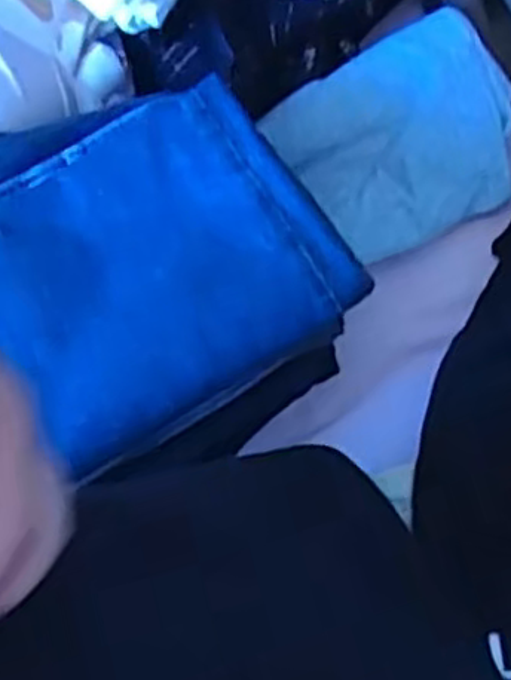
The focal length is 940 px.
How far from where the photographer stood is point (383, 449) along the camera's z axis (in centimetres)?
72.1

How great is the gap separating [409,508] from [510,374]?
115 millimetres

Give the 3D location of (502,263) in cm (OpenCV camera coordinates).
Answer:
(19.4, -6.0, 72.4)

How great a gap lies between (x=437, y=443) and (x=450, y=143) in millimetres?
246

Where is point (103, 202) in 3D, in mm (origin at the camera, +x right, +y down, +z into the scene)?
(-100, -91, 635)

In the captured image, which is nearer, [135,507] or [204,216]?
[135,507]

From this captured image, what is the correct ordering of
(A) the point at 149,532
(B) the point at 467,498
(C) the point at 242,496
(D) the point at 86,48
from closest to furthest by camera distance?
(A) the point at 149,532
(C) the point at 242,496
(B) the point at 467,498
(D) the point at 86,48

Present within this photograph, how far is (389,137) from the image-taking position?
73.3 cm

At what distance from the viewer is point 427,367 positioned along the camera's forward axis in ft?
2.412

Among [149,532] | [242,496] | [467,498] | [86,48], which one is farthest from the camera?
[86,48]

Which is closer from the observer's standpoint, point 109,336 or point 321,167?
point 109,336

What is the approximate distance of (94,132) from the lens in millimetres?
661

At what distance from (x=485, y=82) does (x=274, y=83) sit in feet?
0.548

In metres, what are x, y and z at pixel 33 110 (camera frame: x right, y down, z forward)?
(-0.153, -0.159, 0.668)

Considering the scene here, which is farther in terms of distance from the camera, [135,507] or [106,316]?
[106,316]

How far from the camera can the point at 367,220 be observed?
0.742 meters

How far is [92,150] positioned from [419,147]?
9.81 inches

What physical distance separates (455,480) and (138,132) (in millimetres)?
316

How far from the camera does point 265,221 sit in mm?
599

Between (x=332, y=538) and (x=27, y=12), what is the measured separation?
0.449 meters

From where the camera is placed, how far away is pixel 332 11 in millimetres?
724

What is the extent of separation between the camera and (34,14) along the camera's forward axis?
71.1 cm

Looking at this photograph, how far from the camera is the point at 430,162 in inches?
28.65
